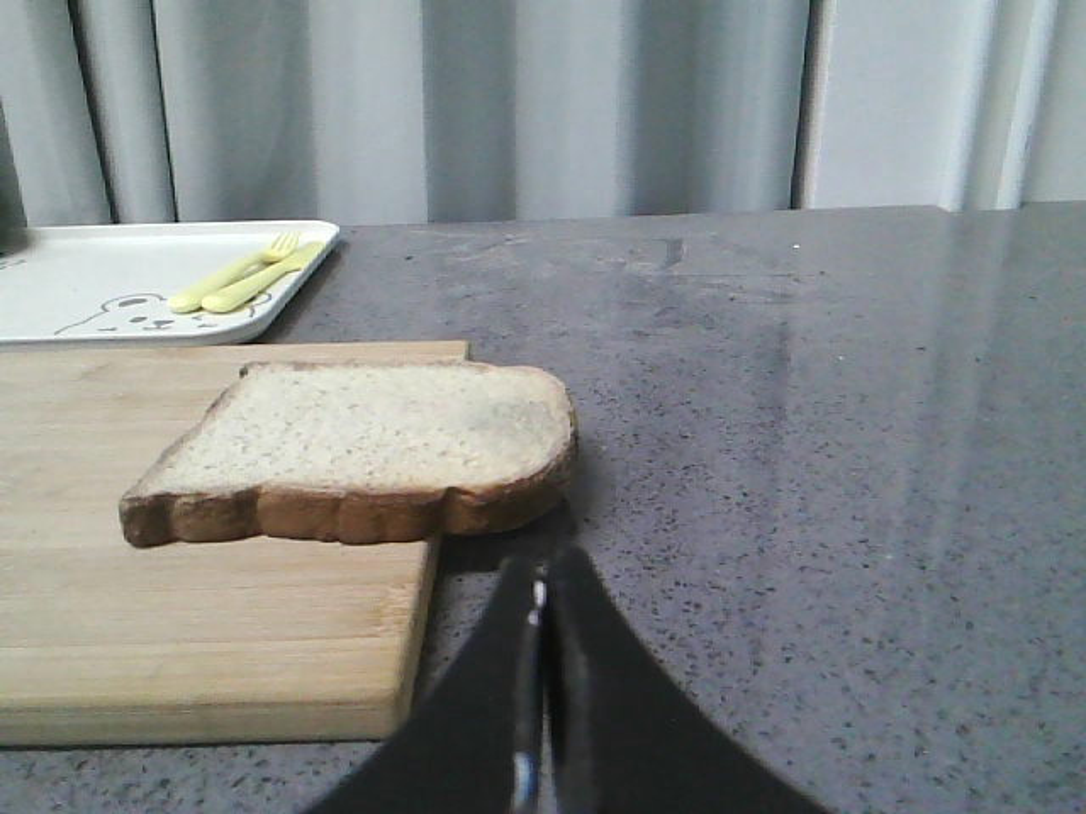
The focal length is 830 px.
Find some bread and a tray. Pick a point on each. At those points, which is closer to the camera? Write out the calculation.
Bread: at (352, 453), depth ≈ 28.0 cm
Tray: at (85, 284), depth ≈ 58.1 cm
Compare the depths: 28.0 < 58.1
Closer: bread
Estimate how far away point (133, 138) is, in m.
0.708
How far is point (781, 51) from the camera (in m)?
0.713
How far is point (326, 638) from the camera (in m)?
0.221
